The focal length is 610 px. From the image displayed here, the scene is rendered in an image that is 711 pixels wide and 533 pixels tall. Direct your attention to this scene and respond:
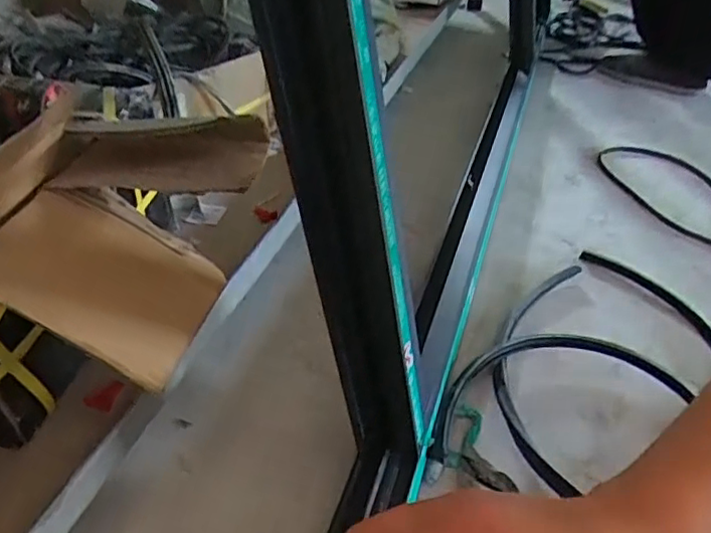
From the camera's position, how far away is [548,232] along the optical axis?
3.367ft

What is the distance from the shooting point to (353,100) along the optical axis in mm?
413

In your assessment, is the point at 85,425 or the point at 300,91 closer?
the point at 300,91

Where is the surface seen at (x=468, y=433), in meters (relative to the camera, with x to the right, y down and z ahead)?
(0.128, 0.191, 0.702)

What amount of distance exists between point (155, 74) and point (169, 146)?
338mm

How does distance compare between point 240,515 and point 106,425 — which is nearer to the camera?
point 106,425

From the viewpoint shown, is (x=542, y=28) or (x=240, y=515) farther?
(x=542, y=28)

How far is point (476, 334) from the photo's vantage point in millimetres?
847

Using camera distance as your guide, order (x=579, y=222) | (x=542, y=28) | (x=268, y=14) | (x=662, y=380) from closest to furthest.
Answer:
(x=268, y=14) → (x=662, y=380) → (x=579, y=222) → (x=542, y=28)

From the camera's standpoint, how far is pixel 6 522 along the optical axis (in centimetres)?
54.0

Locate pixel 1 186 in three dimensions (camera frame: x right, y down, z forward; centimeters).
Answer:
(-24.2, -5.5, 41.2)

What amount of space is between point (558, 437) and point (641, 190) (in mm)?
626

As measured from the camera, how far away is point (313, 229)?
48.5 cm

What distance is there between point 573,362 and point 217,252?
48.4 centimetres

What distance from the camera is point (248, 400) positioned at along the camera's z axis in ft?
2.382

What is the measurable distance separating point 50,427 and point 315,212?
1.038 feet

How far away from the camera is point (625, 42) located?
1.823 meters

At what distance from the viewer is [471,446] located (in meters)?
0.687

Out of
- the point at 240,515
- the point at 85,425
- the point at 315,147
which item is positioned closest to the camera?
the point at 315,147

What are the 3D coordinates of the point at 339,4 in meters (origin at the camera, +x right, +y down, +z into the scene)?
(-0.010, -0.164, 0.382)

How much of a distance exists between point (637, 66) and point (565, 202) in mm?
741

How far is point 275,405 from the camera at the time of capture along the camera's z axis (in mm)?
734

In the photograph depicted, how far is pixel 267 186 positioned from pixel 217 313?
0.645ft
